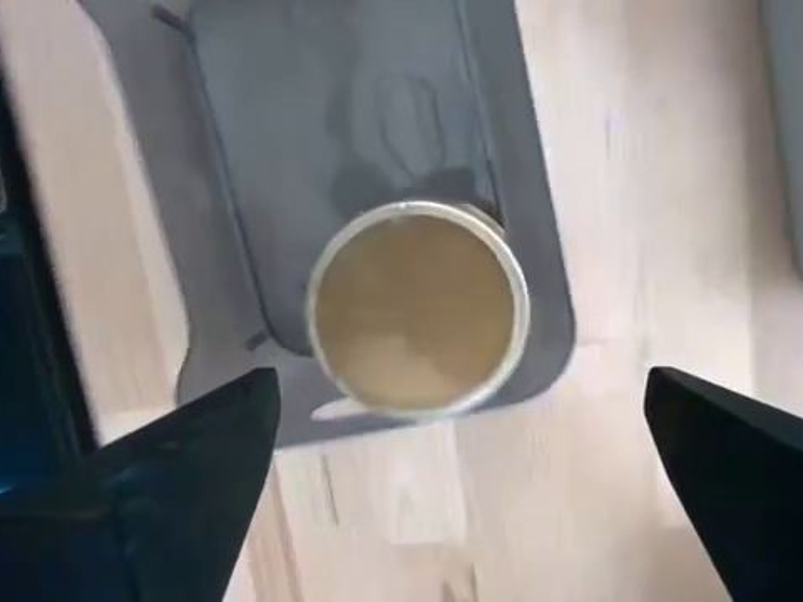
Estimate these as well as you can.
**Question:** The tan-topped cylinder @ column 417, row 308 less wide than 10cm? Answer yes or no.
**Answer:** yes

